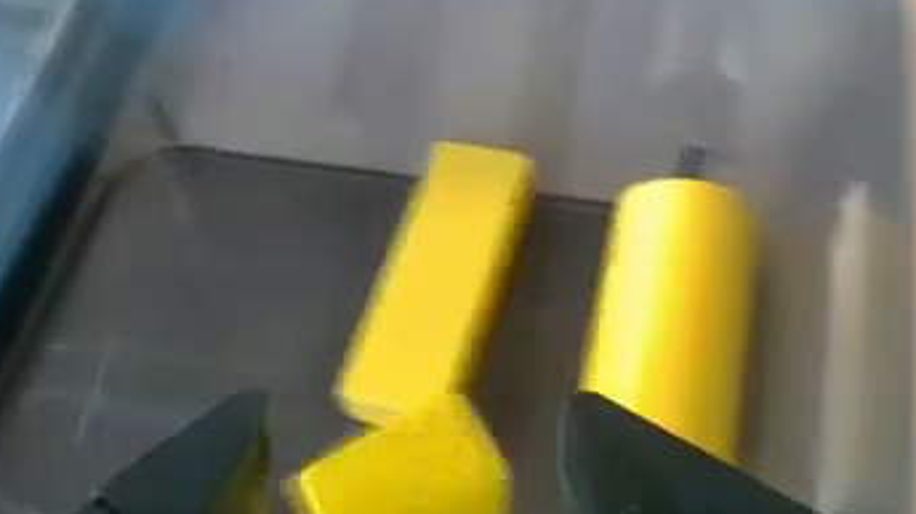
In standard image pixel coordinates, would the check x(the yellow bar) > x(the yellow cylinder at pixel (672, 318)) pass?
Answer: no
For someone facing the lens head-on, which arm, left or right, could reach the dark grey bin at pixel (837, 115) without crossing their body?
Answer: left
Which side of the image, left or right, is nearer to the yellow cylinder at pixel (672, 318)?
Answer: right
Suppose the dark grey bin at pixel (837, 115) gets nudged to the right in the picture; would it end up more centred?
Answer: no
